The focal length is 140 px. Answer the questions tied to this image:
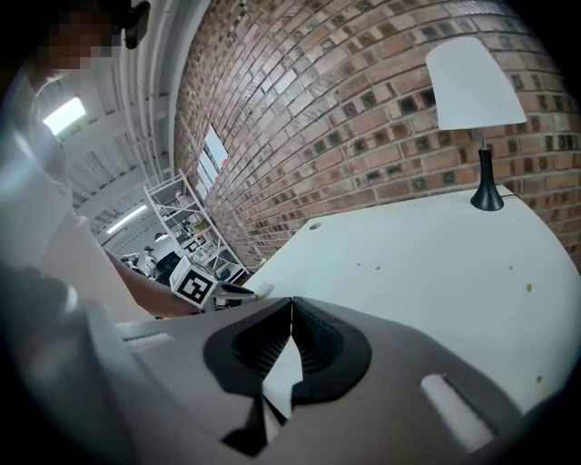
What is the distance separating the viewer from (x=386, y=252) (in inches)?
10.56

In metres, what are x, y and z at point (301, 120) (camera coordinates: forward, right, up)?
(0.450, 0.039, 0.433)

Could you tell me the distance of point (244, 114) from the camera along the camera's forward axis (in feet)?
1.882

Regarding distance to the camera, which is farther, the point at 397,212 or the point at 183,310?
the point at 397,212

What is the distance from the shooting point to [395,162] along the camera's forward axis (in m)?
0.351

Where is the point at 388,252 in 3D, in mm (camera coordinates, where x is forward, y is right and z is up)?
(262, 213, -48)

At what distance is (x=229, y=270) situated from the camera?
2.314 metres

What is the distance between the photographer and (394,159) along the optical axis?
34.9 cm

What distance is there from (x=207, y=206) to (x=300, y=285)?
197.5 centimetres

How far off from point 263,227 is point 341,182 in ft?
2.442

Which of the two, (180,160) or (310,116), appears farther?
(180,160)

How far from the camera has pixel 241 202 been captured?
109.0 cm

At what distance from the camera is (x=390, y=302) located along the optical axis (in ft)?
0.573

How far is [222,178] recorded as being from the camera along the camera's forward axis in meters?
1.072

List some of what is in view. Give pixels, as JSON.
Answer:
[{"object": "lamp", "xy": [477, 92]}]

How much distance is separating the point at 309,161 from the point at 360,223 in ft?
1.101

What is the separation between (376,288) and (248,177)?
35.53 inches

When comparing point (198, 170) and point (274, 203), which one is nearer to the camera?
point (274, 203)
